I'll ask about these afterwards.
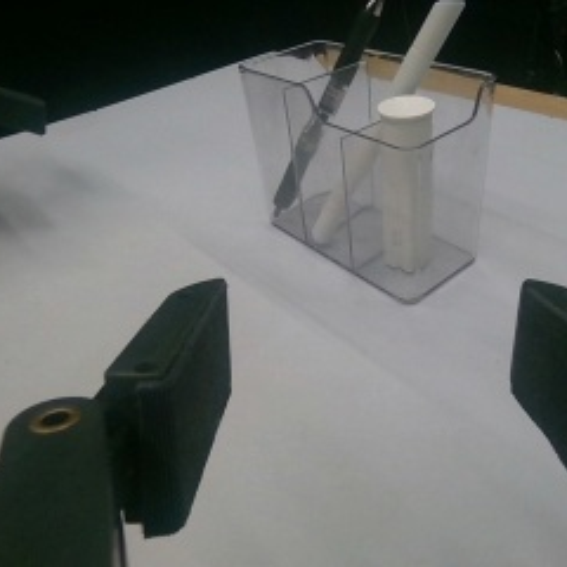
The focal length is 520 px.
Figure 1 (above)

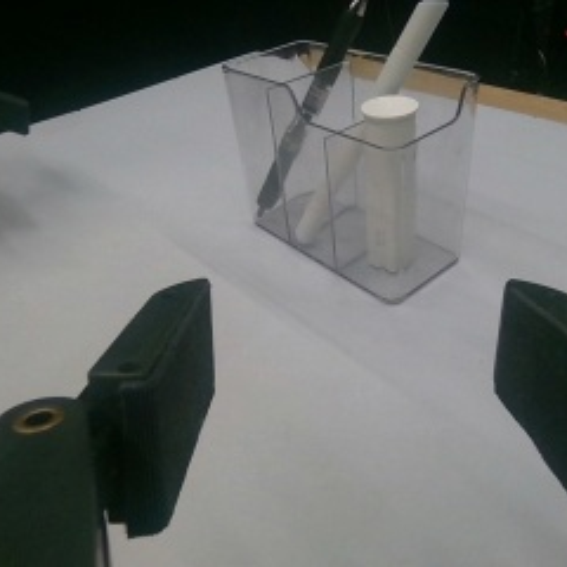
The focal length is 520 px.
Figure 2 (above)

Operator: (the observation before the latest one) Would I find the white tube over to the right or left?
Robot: Right.
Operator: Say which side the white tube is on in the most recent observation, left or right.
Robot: Right.
